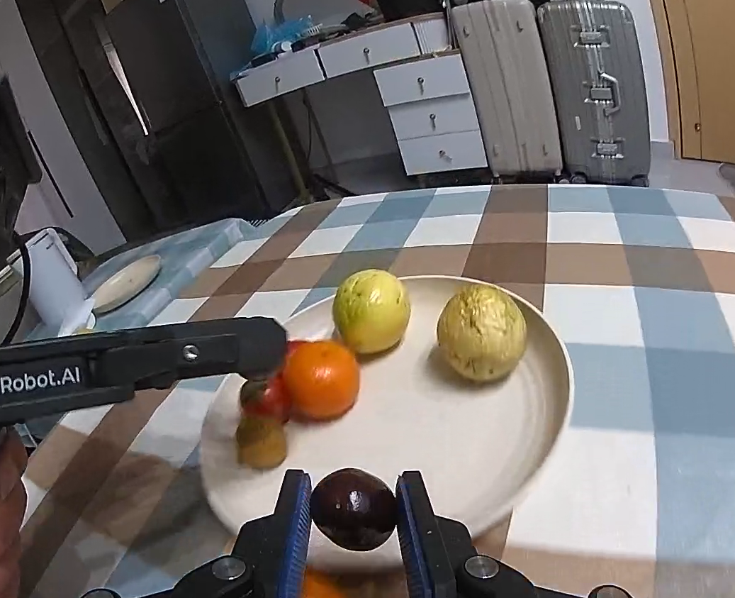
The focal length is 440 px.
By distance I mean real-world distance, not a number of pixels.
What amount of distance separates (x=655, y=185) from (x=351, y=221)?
1.547 m

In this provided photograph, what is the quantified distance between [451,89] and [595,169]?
0.599m

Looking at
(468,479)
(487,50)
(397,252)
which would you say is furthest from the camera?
(487,50)

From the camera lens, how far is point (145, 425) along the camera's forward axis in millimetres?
284

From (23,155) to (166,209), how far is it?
102.08 inches

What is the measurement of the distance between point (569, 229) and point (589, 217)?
0.111ft

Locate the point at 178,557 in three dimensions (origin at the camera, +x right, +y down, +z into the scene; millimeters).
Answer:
(-98, 129, 179)

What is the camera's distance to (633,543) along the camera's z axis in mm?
129

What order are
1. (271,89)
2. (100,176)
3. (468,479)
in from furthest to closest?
(100,176)
(271,89)
(468,479)

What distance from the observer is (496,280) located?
31.0 centimetres

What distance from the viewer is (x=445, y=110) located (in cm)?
154.3

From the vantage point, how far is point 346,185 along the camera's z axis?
2.152 m

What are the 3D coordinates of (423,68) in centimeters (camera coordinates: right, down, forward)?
(21.1, -87.5, 146.4)

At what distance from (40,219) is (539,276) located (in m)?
3.640

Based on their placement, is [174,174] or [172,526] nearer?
[172,526]

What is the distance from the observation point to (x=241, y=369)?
153 millimetres

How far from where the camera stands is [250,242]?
0.543m

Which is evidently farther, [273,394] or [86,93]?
[86,93]

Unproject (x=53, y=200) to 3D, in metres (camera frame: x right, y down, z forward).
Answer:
(-2.377, -0.889, 2.672)

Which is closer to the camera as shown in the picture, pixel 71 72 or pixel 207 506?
pixel 207 506

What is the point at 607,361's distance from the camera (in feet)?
0.705

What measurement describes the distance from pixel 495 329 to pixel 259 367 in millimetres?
111

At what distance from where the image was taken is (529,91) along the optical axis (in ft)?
4.494
